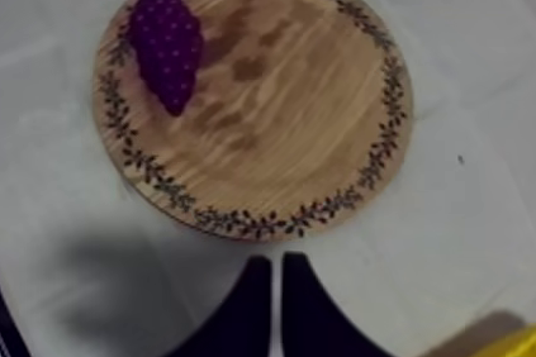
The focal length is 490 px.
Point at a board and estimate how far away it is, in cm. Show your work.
Position in the image: (275, 108)
Edge pixels: (94, 97), (411, 97)
Size in pixels = 411 − 94 = 317 px
True size ≈ 30.1 cm
Distance = focal length × true size ÷ size in pixels = 490 × 30.1 ÷ 317 = 46.5 cm
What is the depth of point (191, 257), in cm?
39.2
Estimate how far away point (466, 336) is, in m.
0.424
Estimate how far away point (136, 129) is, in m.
0.410
